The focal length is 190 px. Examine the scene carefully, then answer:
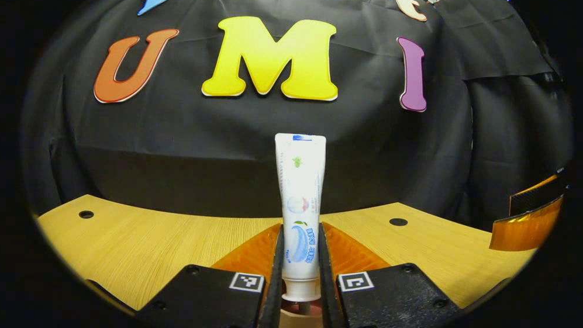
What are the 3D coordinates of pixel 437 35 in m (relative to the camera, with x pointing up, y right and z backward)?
(0.563, 0.564, -0.387)

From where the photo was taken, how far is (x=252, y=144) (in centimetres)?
43.0

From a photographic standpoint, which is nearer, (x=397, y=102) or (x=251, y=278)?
(x=251, y=278)

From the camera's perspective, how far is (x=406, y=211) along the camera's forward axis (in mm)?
512

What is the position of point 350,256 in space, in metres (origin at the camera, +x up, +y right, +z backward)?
(-0.061, 0.032, -0.091)

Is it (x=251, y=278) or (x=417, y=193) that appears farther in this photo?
(x=417, y=193)

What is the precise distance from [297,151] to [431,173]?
2.149 ft

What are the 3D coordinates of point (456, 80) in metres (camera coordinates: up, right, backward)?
(0.355, 0.632, -0.440)

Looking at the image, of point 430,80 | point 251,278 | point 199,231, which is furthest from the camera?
point 430,80

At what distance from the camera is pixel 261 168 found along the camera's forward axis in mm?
445

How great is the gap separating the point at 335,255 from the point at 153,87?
21.04 inches

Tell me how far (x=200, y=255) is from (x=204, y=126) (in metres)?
0.313

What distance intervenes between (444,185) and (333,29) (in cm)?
75.3

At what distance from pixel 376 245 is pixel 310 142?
1.185 feet

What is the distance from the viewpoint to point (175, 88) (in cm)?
36.4

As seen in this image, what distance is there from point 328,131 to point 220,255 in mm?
390

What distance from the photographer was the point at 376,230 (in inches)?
16.36

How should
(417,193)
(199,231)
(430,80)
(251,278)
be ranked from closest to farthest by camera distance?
(251,278) → (199,231) → (430,80) → (417,193)

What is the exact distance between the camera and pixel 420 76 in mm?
426

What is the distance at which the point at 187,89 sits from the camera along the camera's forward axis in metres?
0.373

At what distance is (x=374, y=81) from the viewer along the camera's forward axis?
43.1 centimetres

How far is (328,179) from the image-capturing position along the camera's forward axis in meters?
0.482

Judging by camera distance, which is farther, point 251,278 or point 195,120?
point 195,120
